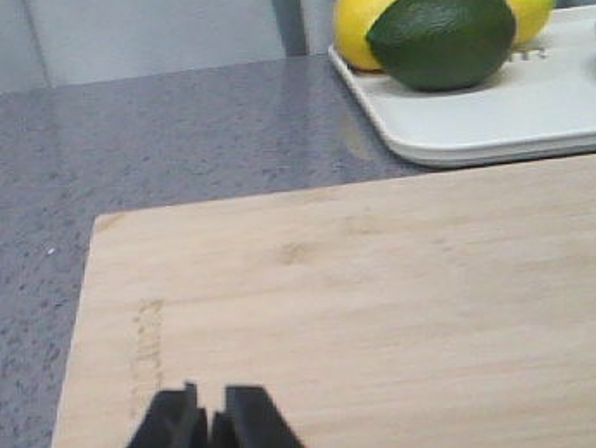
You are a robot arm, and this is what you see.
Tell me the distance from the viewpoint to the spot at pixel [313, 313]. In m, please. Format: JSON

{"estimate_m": 0.278}

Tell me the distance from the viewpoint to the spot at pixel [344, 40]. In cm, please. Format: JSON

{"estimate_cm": 58.5}

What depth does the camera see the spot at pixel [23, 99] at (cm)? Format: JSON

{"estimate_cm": 63.0}

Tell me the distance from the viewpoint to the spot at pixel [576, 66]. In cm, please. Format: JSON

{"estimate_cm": 56.7}

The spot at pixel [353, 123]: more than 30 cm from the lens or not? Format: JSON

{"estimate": true}

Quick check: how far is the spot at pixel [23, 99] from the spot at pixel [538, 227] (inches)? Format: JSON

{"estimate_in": 17.1}

